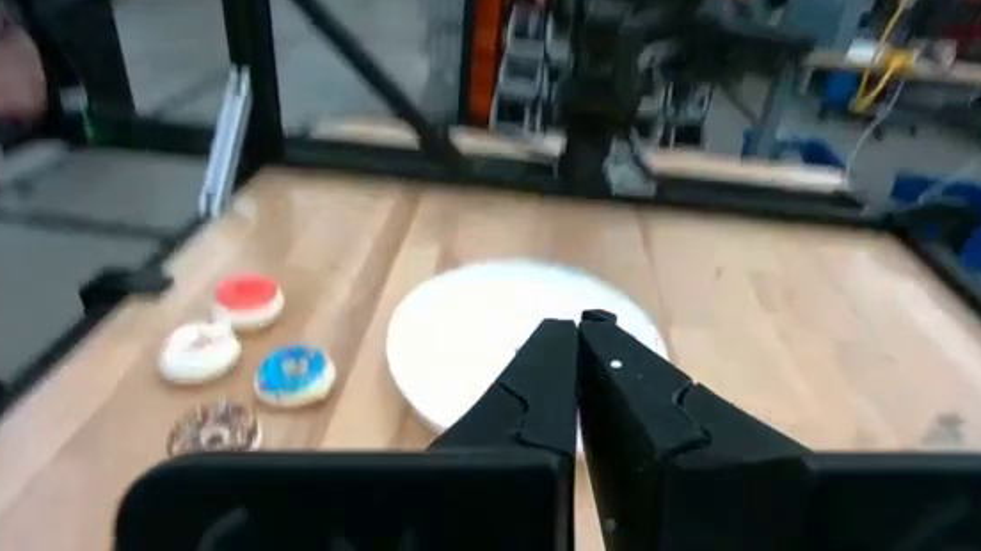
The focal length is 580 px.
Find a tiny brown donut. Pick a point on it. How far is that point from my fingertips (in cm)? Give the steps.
Where the fingertips would meet: pixel (574, 333), depth ≈ 10.9 cm
Tiny brown donut: pixel (221, 427), depth ≈ 32.0 cm
Forward = object depth - fingertip depth = 32.0 - 10.9 = 21.1 cm
Right of the fingertips ≈ -17.7 cm
Down from the fingertips ≈ 9.0 cm
Straight-line distance = √(forward² + right² + down²) = √(21.1² + (-17.7)² + 9.0²) = 29.0 cm
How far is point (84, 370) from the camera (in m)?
0.36
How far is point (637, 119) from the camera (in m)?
0.60
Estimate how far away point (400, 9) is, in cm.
374.0
